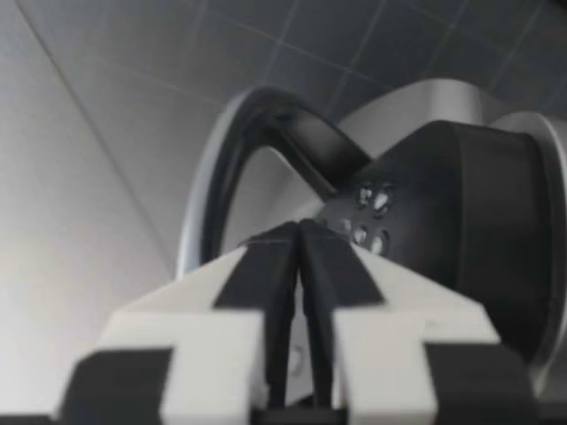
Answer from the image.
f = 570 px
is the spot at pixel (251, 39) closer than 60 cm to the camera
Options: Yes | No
Yes
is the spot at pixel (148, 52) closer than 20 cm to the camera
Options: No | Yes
No
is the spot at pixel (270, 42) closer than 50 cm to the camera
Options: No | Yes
Yes
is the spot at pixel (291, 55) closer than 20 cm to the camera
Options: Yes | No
No
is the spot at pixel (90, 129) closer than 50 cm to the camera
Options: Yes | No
Yes
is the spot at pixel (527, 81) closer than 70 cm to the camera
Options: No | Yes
Yes
